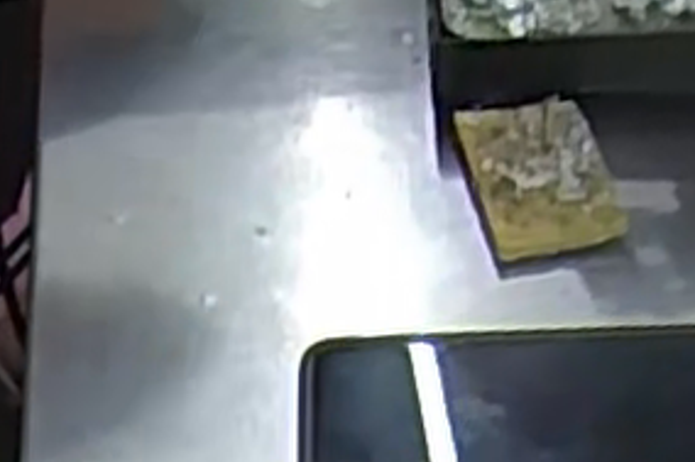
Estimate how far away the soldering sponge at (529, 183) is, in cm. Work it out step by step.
Edges: (515, 106), (566, 256)
Physical span: about 4.1 cm
Apparent span = sqrt((566 - 515)^2 + (256 - 106)^2) = 158 px
Focal length: about 1620 px
Distance = focal length * physical span / apparent span = 1620 * 4.1 / 158 = 42.0 cm
